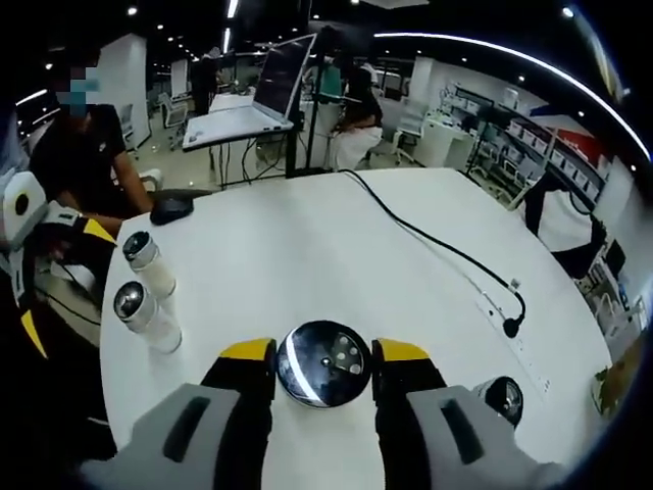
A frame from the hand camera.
How much further from the lens than the seasoning bottle at (323, 364) is pixel (155, 296)? Round it.
12 cm
Between pixel (492, 355) and pixel (337, 211), which is nearer the lens?
Pixel (492, 355)
Depth of pixel (311, 364) from the viewer? Round it.
10 cm
